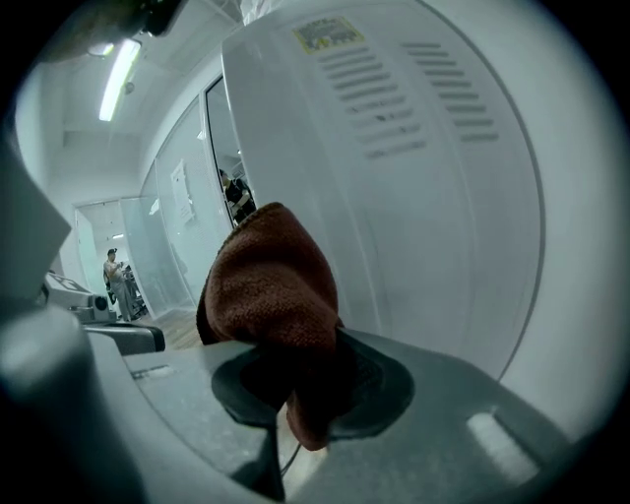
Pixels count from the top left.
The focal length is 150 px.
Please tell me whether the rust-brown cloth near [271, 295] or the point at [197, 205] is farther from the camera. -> point at [197, 205]
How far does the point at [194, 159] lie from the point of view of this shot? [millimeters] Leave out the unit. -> 1026
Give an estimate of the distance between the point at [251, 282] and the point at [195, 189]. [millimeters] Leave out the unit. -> 1610
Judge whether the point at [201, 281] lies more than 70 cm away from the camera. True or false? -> True
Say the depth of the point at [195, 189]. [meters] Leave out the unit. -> 1.093
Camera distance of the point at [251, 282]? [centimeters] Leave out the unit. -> 7.1
